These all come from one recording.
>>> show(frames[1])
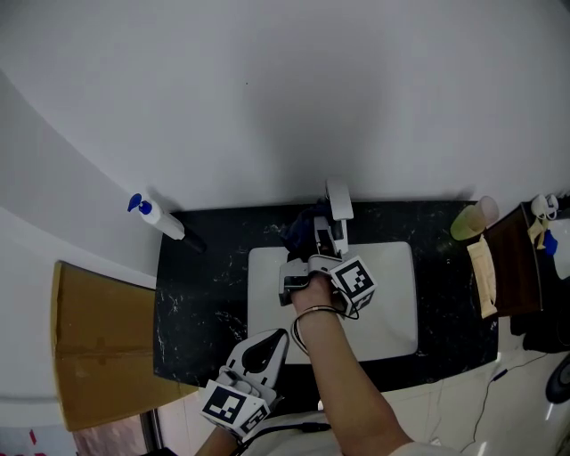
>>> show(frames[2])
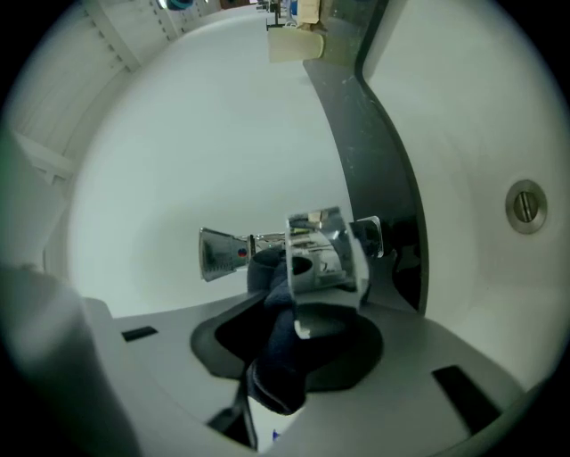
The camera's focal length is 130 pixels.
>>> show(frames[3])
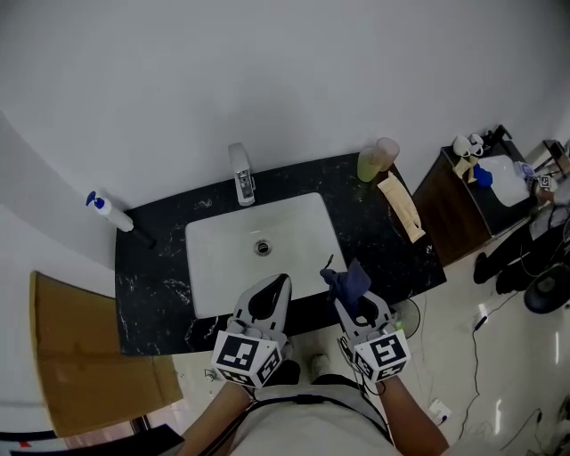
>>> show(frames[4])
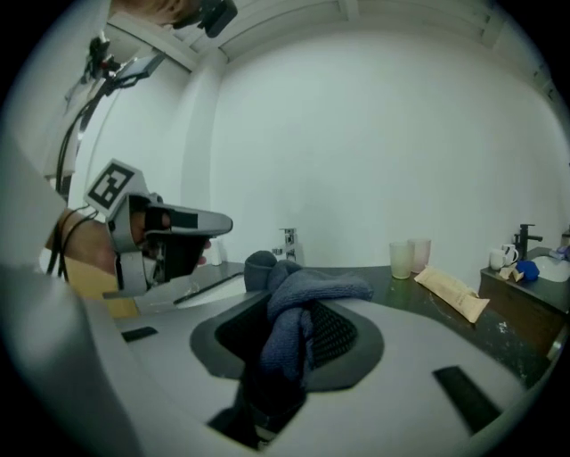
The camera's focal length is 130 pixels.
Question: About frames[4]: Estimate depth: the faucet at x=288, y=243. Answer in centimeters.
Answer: Depth: 50 centimetres.

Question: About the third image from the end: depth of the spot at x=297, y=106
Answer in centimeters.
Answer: 26 centimetres from the camera.

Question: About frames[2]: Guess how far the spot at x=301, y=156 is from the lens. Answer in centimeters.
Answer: The camera is 25 centimetres from the spot at x=301, y=156.

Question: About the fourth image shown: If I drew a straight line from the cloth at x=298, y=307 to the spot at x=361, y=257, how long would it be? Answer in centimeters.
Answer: Roughly 49 centimetres in a straight line.

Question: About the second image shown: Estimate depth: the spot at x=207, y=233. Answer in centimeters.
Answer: That's 12 centimetres.

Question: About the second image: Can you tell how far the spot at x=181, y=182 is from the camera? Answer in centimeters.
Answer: Close to 26 centimetres.

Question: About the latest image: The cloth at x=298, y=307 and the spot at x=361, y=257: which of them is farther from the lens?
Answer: That would be the spot at x=361, y=257.

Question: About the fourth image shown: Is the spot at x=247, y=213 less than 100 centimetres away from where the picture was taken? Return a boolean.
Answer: true

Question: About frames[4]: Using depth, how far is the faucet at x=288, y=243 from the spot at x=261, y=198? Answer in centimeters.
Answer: I'd say 28 centimetres.

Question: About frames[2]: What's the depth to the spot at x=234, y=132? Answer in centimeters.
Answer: That's 26 centimetres.

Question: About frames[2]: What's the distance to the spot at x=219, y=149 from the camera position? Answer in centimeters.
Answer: Depth: 26 centimetres.

